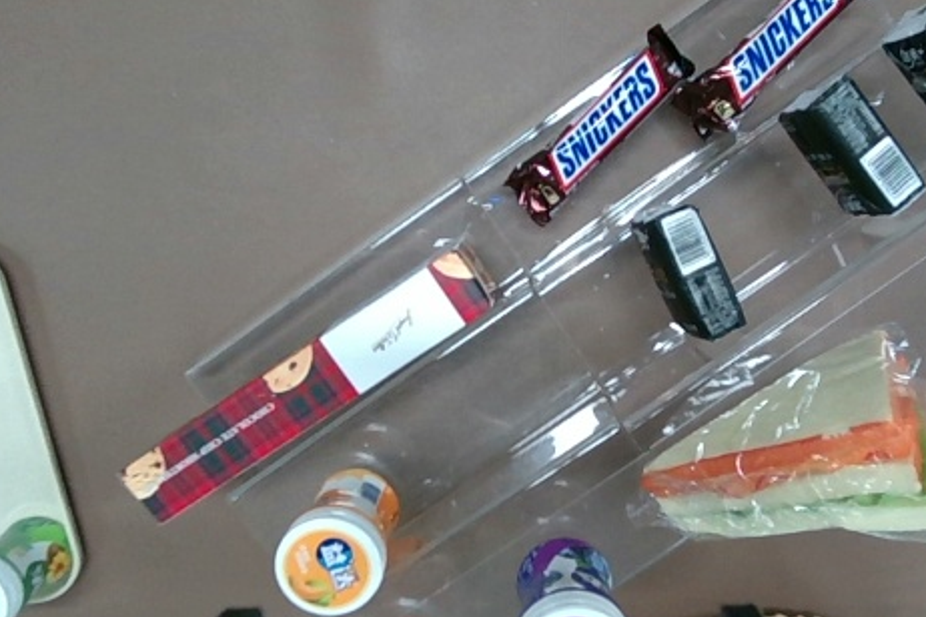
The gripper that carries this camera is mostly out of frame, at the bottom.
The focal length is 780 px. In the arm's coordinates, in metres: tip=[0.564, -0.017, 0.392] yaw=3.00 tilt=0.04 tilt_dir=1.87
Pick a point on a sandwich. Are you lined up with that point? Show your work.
Sandwich: at (812, 455)
Where the gripper would land: (528, 334)
Gap right in the image: about 0.127 m
Gap up in the image: about -0.027 m
Image right, in the arm's axes = (cos(yaw), sin(yaw)) = (cos(3.00), sin(3.00)) = (-0.990, 0.141)
Image up, in the arm's axes = (-sin(yaw), cos(yaw)) = (-0.141, -0.990)
Move = gap right * image right + gap up * image up = 0.127 * (-0.990, 0.141) + (-0.027) * (-0.141, -0.990) = (-0.122, 0.045) m
Target = tip + move = (0.564, -0.017) + (-0.122, 0.045) = (0.442, 0.028) m
Distance to move = sqrt((-0.122)^2 + 0.045^2) = 0.130 m
Lined up (within 0.02 m)? 0.130 >= 0.02, so no
